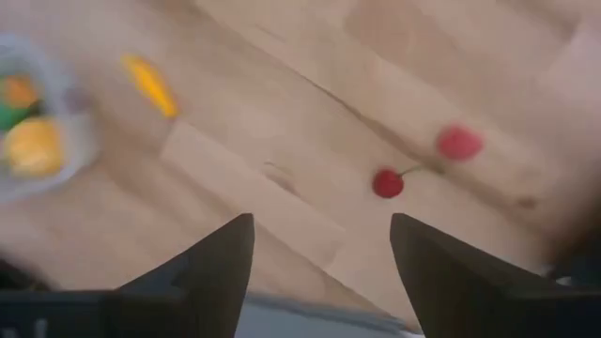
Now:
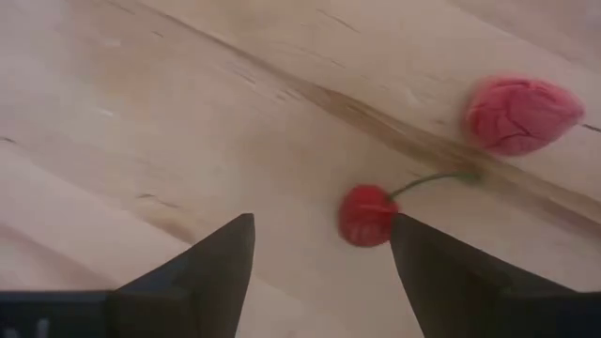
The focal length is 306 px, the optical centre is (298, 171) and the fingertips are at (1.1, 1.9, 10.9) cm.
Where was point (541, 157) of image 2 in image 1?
[470, 164]
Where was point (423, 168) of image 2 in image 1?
[414, 161]
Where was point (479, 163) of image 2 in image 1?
[442, 163]
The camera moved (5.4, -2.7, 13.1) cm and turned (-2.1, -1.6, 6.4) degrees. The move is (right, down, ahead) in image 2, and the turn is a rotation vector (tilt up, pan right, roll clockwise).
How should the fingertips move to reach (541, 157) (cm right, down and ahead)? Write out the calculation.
Match in image 1: (470, 164)
Lens distortion: small
Corrected for the turn = (470, 164) rotated by (2.1, 1.6, -6.4) degrees = (479, 133)
Shift in x = 479 - 541 = -62 px
Pixels from centre = 479 - 298 = 181 px
Depth = (focal length × move right - pixels from centre × move ahead) / shift = (306 × 5.4 - 181 × 13.1) / (-62) = (1652.4 - 2371.1) / (-62) = -718.7 / (-62) = 11.6 cm
Right of the camera = (x - centre x) × depth / focal length = (541 - 298) × 11.6 / 306 = 9.2 cm
Down from the camera = (y - centre y) × depth / focal length = (157 - 171) × 11.6 / 306 = -0.5 cm
Offset = (right, down, depth) - fingertips = (9.2, -0.5, 11.6) - (1.1, 1.9, 10.9) = (8.1, -2.4, 0.7) cm
Between the fingers? no
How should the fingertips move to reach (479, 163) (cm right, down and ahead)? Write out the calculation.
Match in image 1: (442, 163)
Lens distortion: small, but the parallax is too slight for a reliable depth
Depth by eye ≈ 12.3 cm
Right of the camera = (x - centre x) × depth / focal length = (479 - 298) × 12.3 / 306 = 7.3 cm
Down from the camera = (y - centre y) × depth / focal length = (163 - 171) × 12.3 / 306 = -0.3 cm
Offset = (right, down, depth) - fingertips = (7.3, -0.3, 12.3) - (1.1, 1.9, 10.9) = (6.2, -2.2, 1.4) cm
Between the fingers? no
